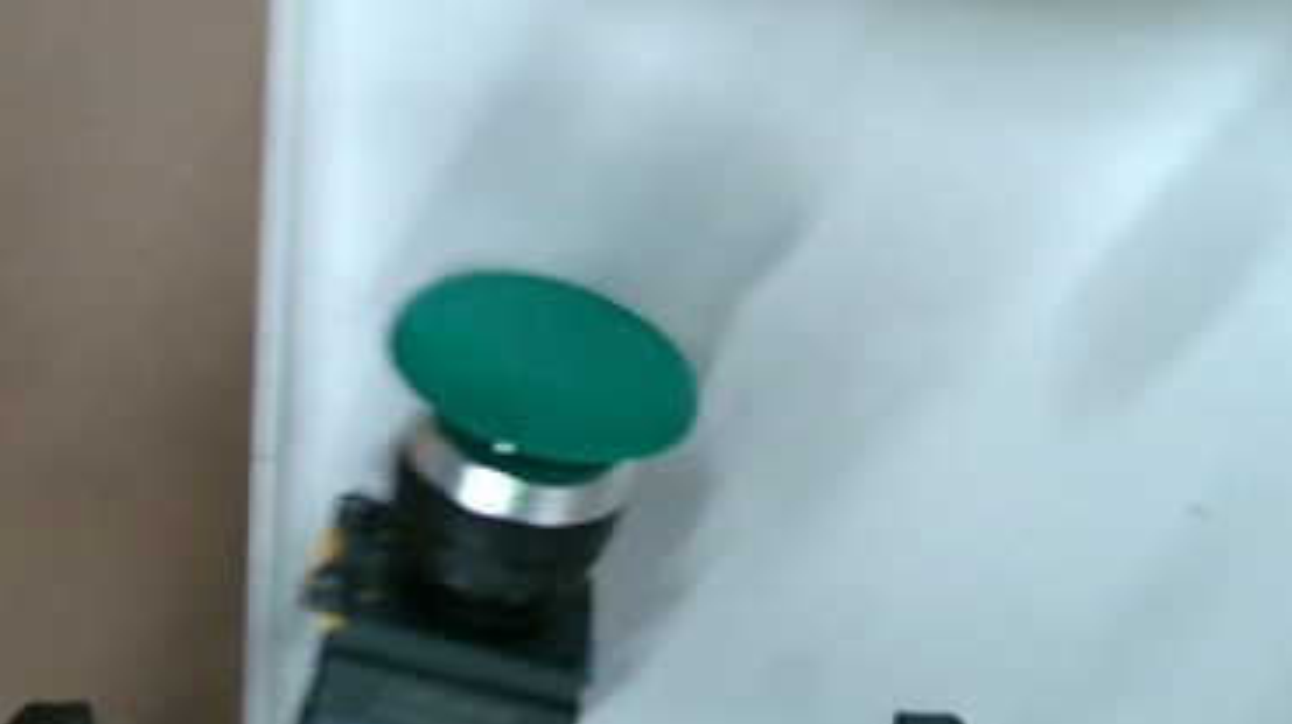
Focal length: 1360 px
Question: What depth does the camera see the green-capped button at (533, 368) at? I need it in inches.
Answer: 6.5in or so.

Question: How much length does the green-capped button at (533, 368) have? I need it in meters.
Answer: 0.038m, roughly.

